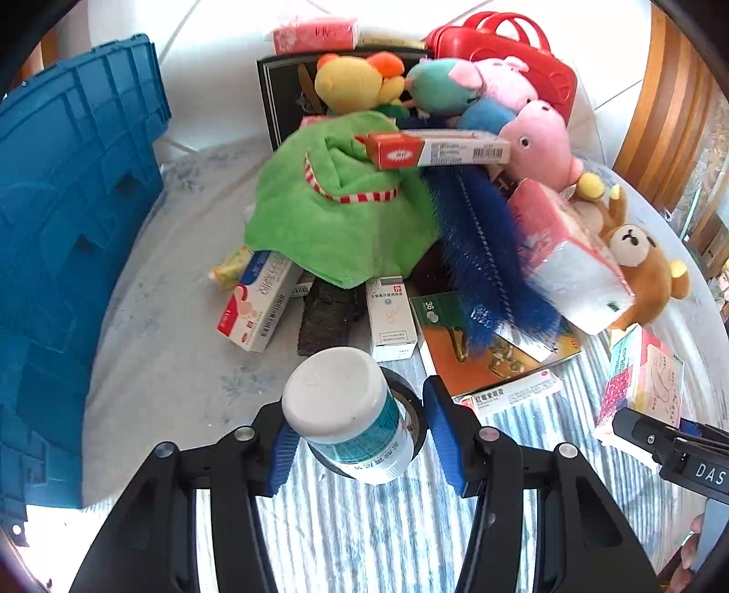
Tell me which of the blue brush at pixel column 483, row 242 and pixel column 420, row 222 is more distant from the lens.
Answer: pixel column 420, row 222
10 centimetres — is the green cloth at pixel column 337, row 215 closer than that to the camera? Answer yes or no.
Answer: No
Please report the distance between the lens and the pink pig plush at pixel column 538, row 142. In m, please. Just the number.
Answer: 0.194
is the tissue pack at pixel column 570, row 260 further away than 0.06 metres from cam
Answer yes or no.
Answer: Yes
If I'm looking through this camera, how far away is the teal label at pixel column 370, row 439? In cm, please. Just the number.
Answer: 7.7
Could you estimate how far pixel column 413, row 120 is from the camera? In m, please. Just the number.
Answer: 0.295
